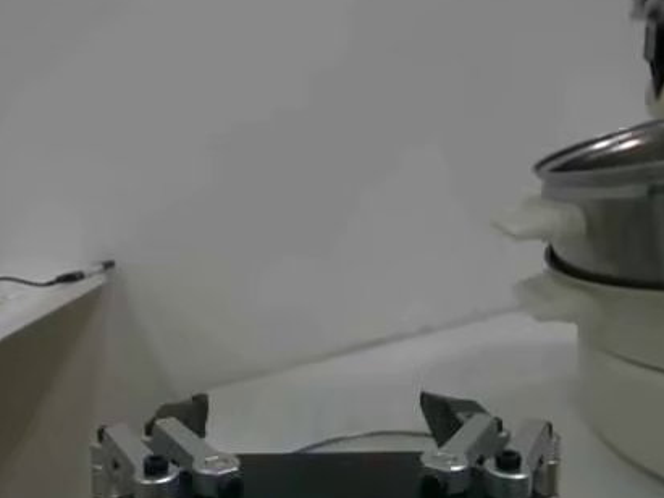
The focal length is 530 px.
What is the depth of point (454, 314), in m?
0.745
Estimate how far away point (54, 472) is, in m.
0.859
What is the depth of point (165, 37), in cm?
69.4
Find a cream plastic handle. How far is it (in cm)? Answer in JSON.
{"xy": [546, 220], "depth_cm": 34.7}
